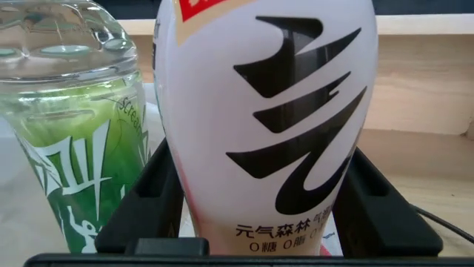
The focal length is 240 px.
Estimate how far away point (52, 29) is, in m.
0.10
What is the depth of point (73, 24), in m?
0.10
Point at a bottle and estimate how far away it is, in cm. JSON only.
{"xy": [265, 73], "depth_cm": 5.3}
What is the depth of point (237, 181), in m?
0.07
